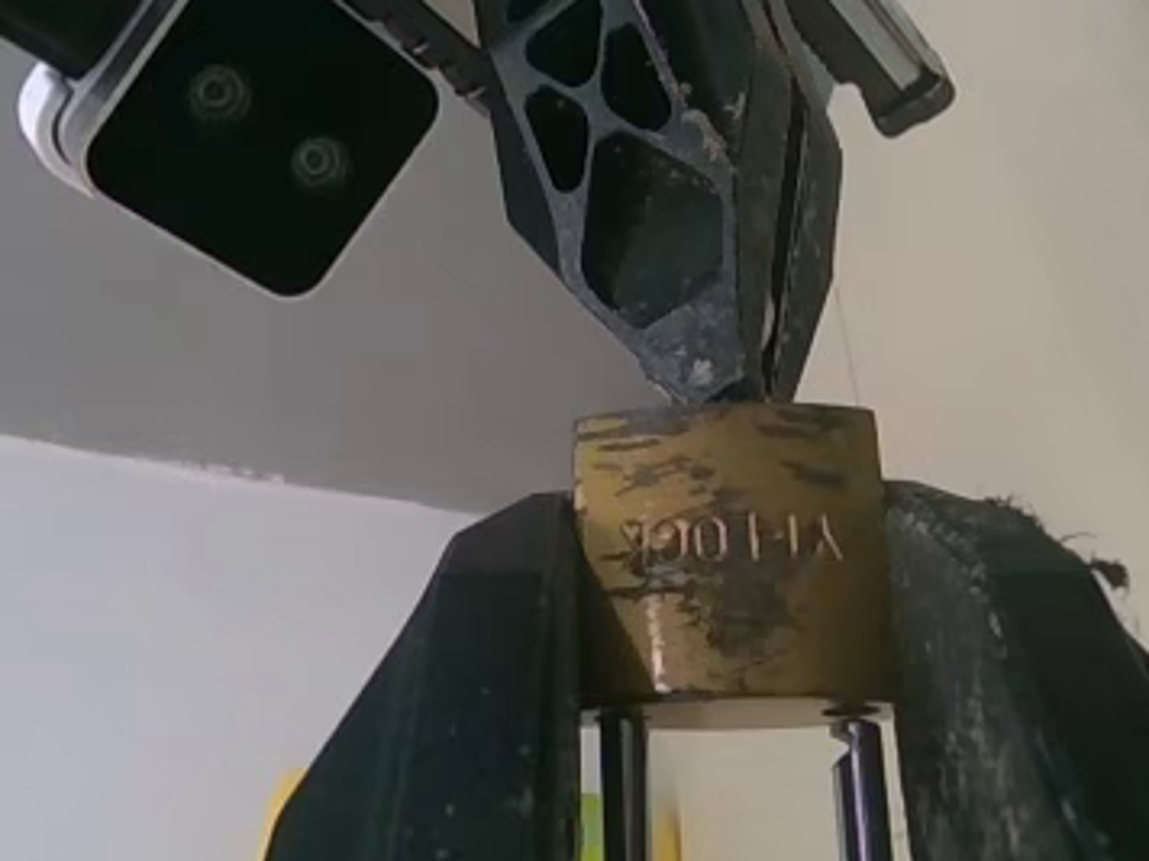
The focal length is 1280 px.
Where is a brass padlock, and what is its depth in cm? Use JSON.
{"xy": [734, 556], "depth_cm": 9.2}
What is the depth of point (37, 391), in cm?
84.6
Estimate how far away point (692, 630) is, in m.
0.09
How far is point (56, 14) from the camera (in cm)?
15.6
